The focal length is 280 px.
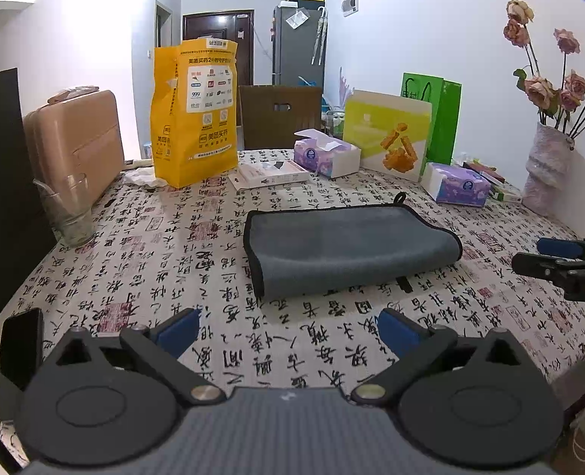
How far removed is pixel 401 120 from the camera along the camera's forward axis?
22.96 inches

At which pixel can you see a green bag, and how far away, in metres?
[440,118], 0.610 metres

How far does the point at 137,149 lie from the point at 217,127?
2.55 m

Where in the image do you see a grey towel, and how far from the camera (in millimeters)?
[347,246], 375 millimeters

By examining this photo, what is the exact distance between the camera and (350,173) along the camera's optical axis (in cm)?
65.1

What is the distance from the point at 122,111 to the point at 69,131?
2543mm

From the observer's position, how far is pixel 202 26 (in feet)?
11.69

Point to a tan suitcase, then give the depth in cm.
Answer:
[76, 144], 39.0 cm

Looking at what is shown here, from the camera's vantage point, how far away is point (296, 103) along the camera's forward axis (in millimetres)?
1241

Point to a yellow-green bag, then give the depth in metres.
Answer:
(389,133), 0.615 metres

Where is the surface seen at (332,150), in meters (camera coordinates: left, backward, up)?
(-0.087, -0.591, 0.188)

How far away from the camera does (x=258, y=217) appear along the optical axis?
43.8cm

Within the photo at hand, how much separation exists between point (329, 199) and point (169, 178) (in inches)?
13.51

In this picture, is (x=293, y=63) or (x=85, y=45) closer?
(x=85, y=45)

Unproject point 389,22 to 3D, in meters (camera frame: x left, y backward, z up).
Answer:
(-0.620, -1.325, 1.372)

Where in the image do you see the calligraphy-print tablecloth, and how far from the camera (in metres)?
(159, 262), 0.356 metres

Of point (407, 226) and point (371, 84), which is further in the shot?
point (371, 84)

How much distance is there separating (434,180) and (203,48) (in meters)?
0.54

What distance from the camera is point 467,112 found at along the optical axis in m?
0.93

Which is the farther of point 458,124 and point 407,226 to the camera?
point 458,124

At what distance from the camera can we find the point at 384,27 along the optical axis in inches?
55.15

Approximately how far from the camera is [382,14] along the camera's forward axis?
1368 mm

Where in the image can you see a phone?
(21, 347)
